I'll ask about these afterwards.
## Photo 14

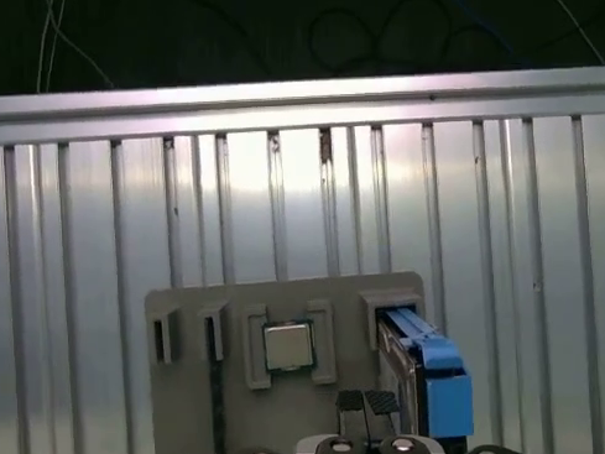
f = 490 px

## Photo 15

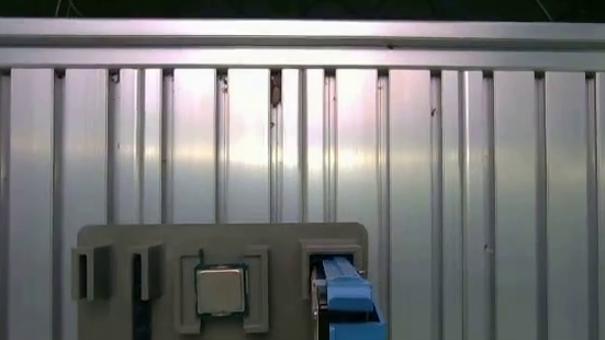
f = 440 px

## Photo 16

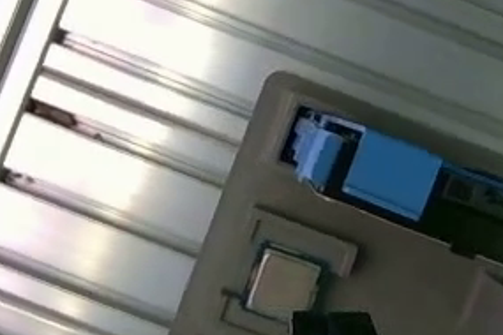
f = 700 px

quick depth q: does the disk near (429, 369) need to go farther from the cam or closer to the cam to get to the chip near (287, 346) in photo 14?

Farther

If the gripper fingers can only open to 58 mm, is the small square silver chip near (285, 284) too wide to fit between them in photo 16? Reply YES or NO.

NO

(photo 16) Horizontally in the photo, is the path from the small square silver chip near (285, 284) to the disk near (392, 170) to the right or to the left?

Right

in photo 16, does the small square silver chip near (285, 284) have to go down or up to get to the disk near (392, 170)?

Up

